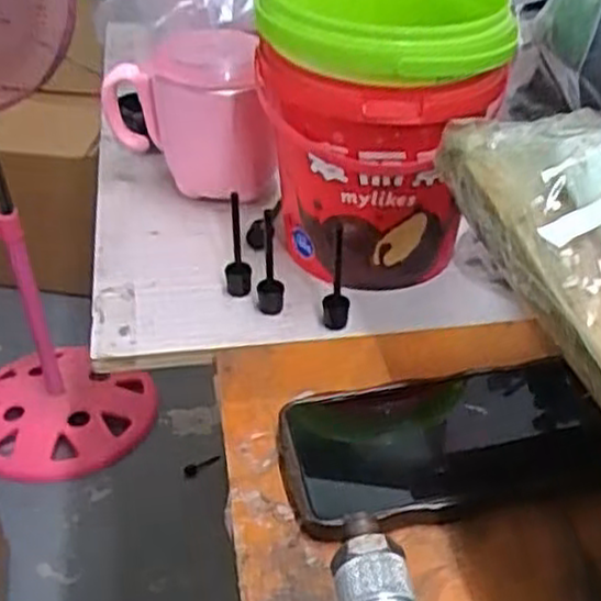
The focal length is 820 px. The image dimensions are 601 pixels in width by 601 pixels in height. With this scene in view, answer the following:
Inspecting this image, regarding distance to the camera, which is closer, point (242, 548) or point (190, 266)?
point (242, 548)

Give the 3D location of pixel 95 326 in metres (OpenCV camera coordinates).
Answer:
(-0.111, 0.015, 0.463)

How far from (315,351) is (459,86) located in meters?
0.153

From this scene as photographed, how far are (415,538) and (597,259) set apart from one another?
0.145m

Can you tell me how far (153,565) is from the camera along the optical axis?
120.6 cm

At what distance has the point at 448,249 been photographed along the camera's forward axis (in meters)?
0.505

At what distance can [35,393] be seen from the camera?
140.0 centimetres

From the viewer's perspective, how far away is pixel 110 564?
1.202 m

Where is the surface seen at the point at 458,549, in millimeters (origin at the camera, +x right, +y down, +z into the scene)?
(67, 105, 337)

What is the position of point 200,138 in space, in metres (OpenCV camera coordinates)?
(-0.064, -0.104, 0.558)

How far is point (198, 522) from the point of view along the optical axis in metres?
1.262

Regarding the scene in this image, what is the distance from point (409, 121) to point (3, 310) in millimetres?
1397

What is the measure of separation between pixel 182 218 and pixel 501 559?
1.040ft

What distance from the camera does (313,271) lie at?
498mm

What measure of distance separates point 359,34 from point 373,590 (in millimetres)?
260

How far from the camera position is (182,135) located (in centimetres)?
56.1

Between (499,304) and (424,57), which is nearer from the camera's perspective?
(424,57)

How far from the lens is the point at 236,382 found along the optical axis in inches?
16.69

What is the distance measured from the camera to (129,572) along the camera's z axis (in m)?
1.190

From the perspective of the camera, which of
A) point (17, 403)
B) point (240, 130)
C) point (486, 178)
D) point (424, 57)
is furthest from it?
point (17, 403)

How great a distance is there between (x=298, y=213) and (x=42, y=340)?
1.042 meters

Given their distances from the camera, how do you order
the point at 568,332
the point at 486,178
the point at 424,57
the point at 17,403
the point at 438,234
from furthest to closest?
the point at 17,403 > the point at 438,234 > the point at 424,57 > the point at 486,178 > the point at 568,332

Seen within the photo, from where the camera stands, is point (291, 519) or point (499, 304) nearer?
point (291, 519)
